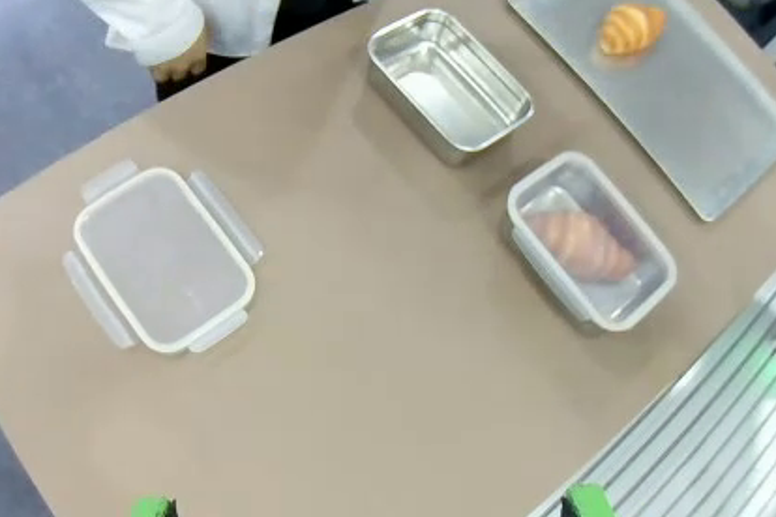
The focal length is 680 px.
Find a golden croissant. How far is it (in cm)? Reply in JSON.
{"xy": [582, 244], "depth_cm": 74.4}
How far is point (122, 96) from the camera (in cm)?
170.2
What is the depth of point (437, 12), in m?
0.76
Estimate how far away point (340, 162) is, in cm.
73.4
